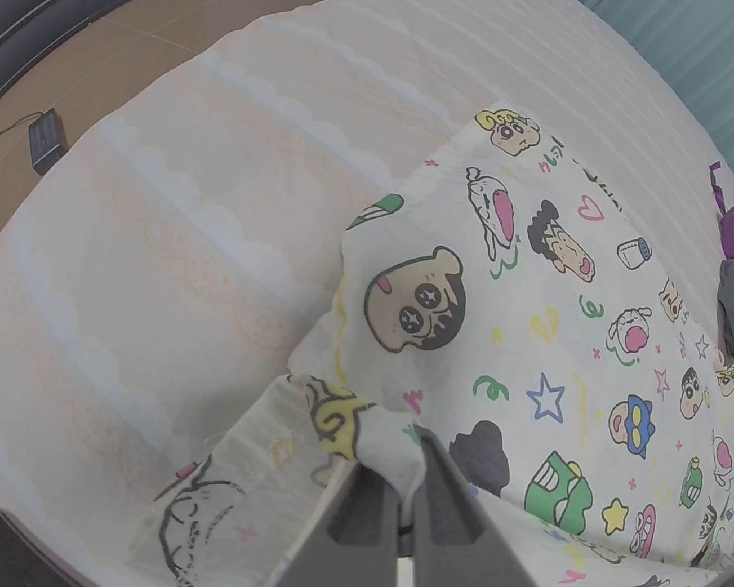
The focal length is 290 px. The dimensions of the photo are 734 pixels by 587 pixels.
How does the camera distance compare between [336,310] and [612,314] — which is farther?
[612,314]

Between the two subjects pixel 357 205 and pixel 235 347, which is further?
pixel 357 205

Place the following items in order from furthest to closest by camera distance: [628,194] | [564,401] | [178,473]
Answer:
[628,194] > [564,401] > [178,473]

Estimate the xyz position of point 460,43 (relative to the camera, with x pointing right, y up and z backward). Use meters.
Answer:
(0.083, 0.239, -0.213)

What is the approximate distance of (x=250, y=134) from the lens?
139mm

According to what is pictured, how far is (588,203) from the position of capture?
171 millimetres

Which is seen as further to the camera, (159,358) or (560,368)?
(560,368)

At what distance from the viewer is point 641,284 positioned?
165mm

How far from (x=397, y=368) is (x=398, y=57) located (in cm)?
22.5

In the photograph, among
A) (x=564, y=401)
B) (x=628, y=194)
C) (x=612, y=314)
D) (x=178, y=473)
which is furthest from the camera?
(x=628, y=194)

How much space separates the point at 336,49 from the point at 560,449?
0.955ft

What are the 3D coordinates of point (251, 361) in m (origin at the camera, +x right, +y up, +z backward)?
(-0.045, -0.026, -0.110)

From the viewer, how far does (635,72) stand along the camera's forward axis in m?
0.384

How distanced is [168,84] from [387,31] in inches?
7.04

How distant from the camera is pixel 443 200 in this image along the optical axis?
0.457ft

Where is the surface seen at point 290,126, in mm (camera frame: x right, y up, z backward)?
(-44, 91, -146)

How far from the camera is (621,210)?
177 millimetres

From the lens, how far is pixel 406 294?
11.4 cm

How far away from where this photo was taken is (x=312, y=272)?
0.414 ft

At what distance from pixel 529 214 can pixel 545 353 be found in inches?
3.28

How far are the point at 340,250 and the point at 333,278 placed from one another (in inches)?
0.54

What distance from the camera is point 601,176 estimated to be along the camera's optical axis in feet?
0.648

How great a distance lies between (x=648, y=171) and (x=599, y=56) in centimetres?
32.6
